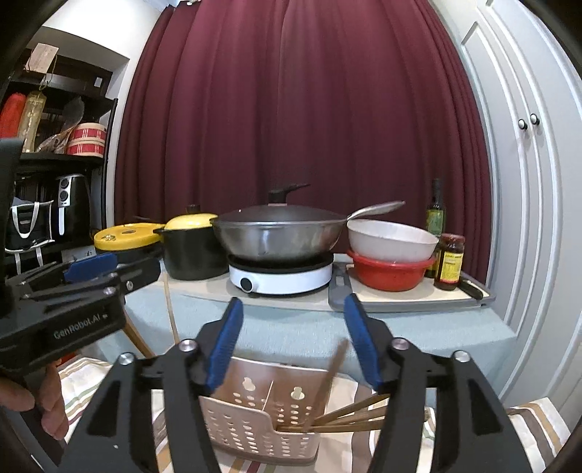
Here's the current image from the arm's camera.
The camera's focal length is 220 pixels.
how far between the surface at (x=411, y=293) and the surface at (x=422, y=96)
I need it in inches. 30.9 in
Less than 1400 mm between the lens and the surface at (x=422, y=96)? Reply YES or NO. YES
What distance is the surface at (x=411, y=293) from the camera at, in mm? 435 mm
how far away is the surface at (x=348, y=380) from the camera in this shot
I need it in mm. 338 mm
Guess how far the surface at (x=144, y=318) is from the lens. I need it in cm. 42.7 cm
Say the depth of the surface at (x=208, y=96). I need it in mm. 843 mm
